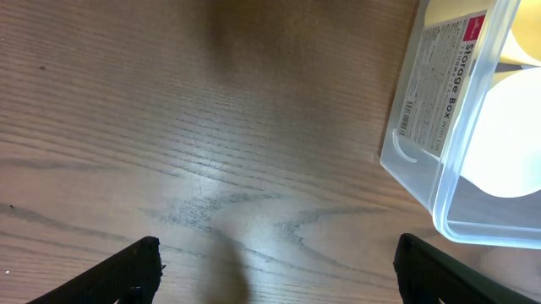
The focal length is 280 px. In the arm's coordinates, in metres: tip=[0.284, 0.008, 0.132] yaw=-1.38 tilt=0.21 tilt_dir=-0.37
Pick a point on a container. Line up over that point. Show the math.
Container: at (461, 29)
Where the gripper would land: (252, 145)
Gap right in the picture ≈ 0.116 m
Gap up in the picture ≈ 0.085 m
Picture right, in the arm's axes = (cos(yaw), sin(yaw)) = (cos(-1.38), sin(-1.38)) = (0.190, -0.982)
Picture up, in the arm's axes = (-sin(yaw), cos(yaw)) = (0.982, 0.190)
Move = gap right · picture right + gap up · picture up = 0.116 · (0.190, -0.982) + 0.085 · (0.982, 0.190) = (0.106, -0.098) m
Target = tip + move = (0.284, 0.008) + (0.106, -0.098) = (0.390, -0.090) m
Distance to move = √(0.106² + (-0.098)²) = 0.144 m
Lined up to begin with (within 0.02 m)? 0.144 ≥ 0.02, so no
